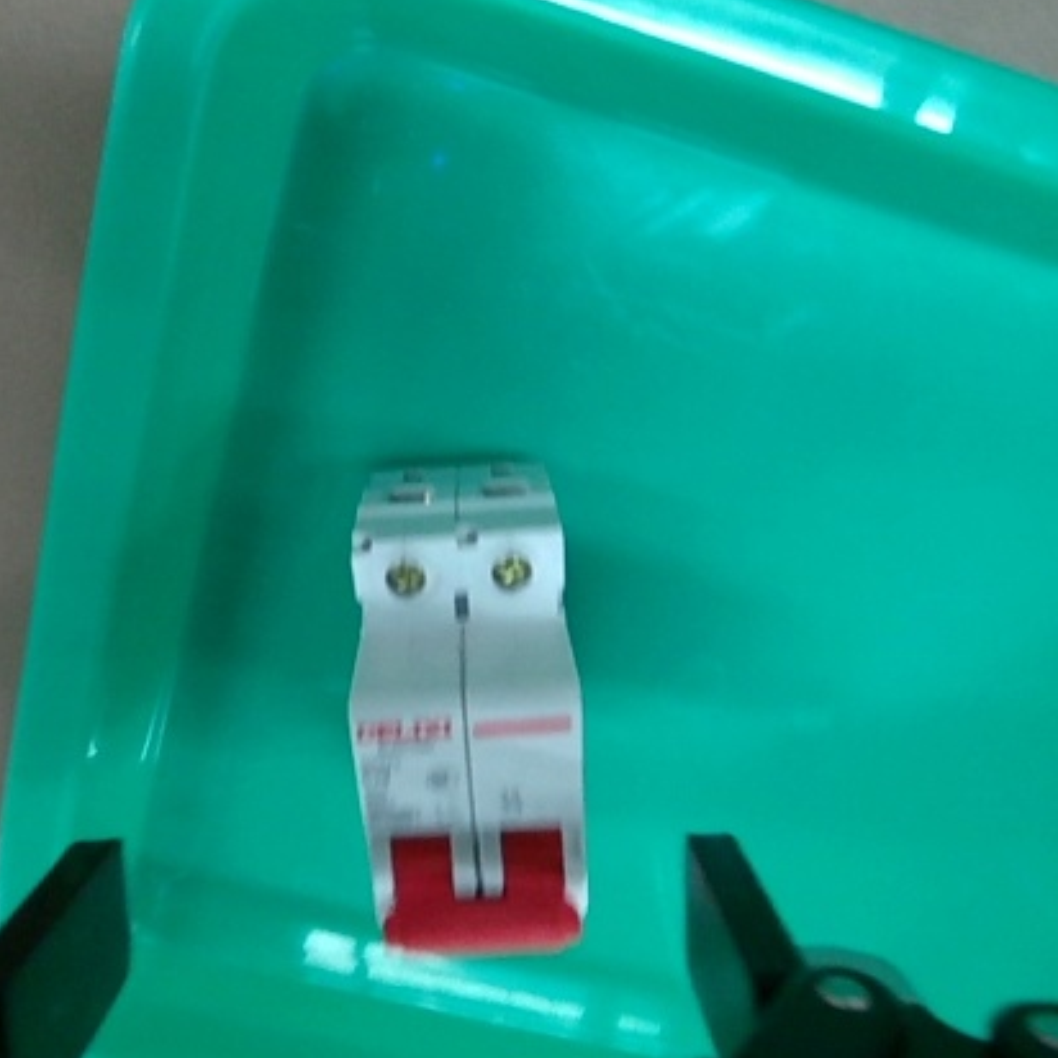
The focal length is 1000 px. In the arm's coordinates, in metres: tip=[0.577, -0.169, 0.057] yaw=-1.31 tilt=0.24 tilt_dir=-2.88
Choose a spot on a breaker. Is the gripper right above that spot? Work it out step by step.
Breaker: pixel (466, 699)
Where the gripper would land: (405, 858)
Error right in the image ≈ 0.010 m
Error up in the image ≈ 0.030 m
Image right, in the arm's axes = (cos(yaw), sin(yaw)) = (cos(-1.31), sin(-1.31)) = (0.258, -0.966)
Image up, in the arm's axes = (-sin(yaw), cos(yaw)) = (0.966, 0.258)
Move = error right * image right + error up * image up = 0.010 * (0.258, -0.966) + 0.030 * (0.966, 0.258) = (0.032, -0.002) m
Target = tip + move = (0.577, -0.169) + (0.032, -0.002) = (0.609, -0.171) m
Distance to move = sqrt(0.032^2 + (-0.002)^2) = 0.032 m
Lined up (within 0.02 m)? 0.032 >= 0.02, so no
